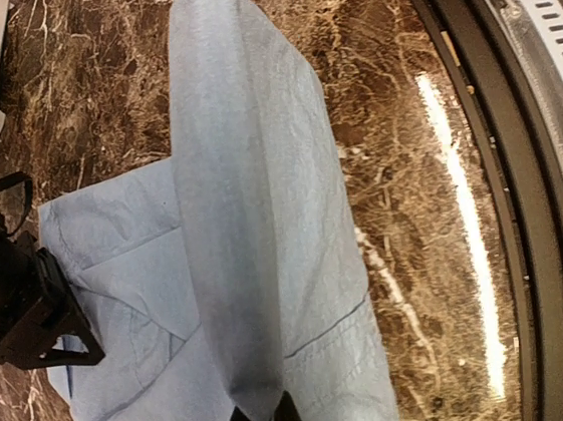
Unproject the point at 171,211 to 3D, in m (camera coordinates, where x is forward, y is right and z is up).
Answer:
(0.243, -0.081, 0.000)

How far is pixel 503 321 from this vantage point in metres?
0.186

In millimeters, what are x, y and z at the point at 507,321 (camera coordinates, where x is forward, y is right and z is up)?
(185, 149, -70)

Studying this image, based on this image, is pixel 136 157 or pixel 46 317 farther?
pixel 136 157

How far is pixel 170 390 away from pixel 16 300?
13.4cm

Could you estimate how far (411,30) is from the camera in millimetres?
213

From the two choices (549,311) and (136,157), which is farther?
(136,157)

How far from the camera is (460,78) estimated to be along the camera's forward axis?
0.203 meters

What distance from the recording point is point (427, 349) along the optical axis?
7.81 inches

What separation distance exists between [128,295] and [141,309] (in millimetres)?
15

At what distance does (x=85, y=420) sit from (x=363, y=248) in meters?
0.297

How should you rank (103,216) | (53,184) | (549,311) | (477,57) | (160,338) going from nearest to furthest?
(549,311)
(477,57)
(160,338)
(103,216)
(53,184)

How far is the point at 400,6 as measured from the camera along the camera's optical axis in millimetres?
216

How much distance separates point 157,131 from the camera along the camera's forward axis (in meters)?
0.263

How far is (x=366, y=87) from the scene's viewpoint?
0.220 metres

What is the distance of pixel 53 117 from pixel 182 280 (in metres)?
0.241

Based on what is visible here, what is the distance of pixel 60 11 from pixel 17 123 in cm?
15.5

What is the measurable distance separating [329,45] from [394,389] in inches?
9.57

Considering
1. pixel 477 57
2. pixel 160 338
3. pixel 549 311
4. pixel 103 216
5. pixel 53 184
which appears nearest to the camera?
pixel 549 311

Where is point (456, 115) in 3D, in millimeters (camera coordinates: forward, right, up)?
(203, 116, 63)

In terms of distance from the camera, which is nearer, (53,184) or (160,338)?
(160,338)

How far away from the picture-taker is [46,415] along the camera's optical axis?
291 millimetres

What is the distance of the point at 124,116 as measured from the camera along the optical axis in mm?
275
